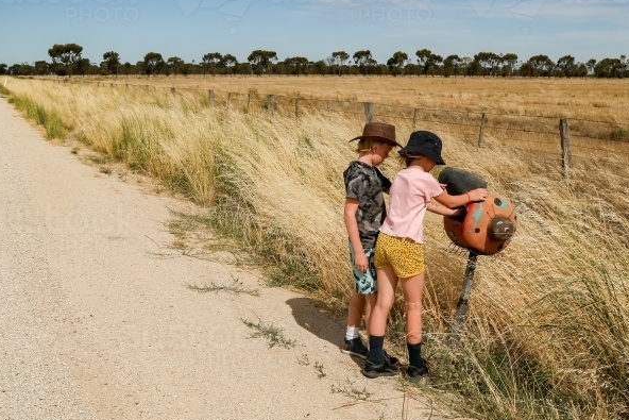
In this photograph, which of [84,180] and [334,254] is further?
[84,180]

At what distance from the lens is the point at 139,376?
3154 millimetres

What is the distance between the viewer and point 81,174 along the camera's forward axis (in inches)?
350

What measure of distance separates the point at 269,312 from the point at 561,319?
6.60 feet

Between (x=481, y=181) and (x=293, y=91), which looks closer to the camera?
(x=481, y=181)

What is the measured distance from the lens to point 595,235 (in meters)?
4.14

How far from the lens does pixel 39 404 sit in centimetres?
285

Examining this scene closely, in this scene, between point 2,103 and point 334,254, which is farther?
point 2,103

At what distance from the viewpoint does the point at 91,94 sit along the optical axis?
1953cm

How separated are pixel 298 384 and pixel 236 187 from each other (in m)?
4.11

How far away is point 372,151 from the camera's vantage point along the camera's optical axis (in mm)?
3424

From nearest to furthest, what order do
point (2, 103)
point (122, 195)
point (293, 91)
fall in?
point (122, 195)
point (2, 103)
point (293, 91)

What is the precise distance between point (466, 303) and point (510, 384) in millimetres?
493

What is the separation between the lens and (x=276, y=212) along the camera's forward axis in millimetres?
5729

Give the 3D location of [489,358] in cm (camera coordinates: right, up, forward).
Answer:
(106, -90, 342)

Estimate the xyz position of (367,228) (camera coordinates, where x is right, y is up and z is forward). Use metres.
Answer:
(0.34, -0.11, 3.53)

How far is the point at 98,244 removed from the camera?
5.45 metres

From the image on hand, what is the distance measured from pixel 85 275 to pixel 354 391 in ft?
8.74

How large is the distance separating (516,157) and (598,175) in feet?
7.35

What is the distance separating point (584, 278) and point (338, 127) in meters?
6.61

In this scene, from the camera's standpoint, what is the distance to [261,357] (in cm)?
349

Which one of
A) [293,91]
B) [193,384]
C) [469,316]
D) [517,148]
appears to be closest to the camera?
[193,384]

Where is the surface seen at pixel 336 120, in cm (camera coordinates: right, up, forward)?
(43, 182, 1068)
